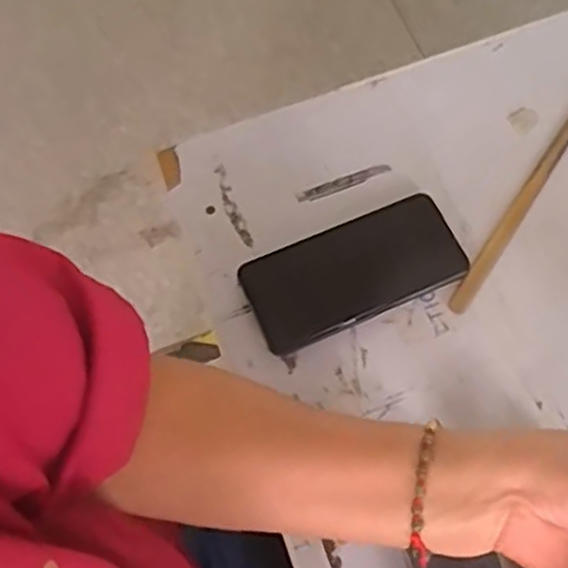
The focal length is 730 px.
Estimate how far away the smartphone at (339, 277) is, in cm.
56.3
